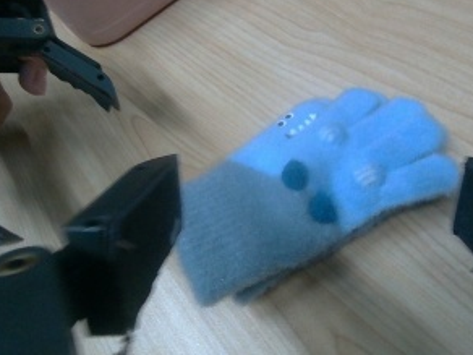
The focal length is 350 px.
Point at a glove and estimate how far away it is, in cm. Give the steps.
Position in the image: (319, 185)
Opposite edges: (178, 252), (434, 118)
Size in pixels = sqrt((434 - 178)**2 + (252 - 118)**2) = 289 px
Actual size ~ 13.0 cm
Depth = focal length * actual size / size in pixels = 350 * 13.0 / 289 = 15.7 cm
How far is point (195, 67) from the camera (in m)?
0.25
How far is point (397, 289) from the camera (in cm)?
15.0
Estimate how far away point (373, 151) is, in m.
0.16
